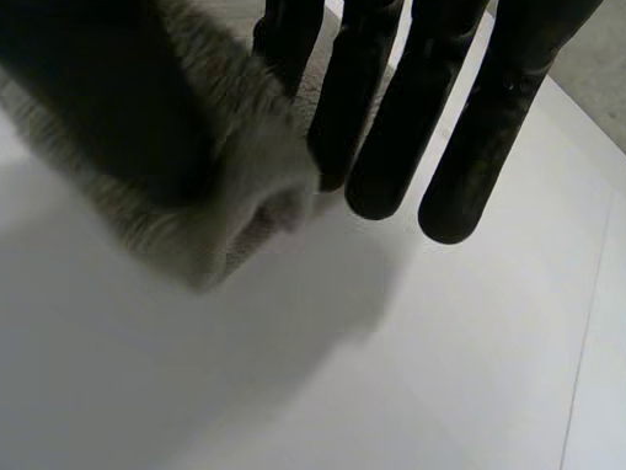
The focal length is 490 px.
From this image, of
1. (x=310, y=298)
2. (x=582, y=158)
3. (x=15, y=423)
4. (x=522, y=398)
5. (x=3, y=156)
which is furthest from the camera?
(x=582, y=158)

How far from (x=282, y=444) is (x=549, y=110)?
0.45 meters

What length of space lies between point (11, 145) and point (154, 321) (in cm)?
5.7

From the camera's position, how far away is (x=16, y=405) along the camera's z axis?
0.09 m

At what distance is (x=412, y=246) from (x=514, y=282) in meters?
0.07

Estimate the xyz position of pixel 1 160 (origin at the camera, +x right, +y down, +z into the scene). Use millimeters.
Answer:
(-76, -18, 115)

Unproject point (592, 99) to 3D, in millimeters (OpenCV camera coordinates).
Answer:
(323, -157, 562)

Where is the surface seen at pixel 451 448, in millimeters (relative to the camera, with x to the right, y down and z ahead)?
(43, 66, 150)

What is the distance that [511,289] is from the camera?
0.22 m

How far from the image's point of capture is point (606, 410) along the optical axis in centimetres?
21.2

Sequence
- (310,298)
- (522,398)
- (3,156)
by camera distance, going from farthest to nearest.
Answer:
(522,398), (310,298), (3,156)

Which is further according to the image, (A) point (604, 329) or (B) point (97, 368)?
(A) point (604, 329)

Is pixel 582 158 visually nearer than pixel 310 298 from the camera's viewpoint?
No

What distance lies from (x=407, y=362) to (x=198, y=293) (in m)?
0.07

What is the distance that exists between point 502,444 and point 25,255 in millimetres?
155

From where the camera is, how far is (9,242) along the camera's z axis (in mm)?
107

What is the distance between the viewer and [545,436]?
0.587ft

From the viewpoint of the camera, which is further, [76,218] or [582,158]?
[582,158]

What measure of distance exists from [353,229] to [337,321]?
40 mm

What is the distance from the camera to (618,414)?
216 millimetres

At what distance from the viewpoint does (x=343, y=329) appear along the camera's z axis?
15.0 centimetres

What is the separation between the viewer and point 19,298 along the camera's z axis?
4.04 inches

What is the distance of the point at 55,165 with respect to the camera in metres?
0.12
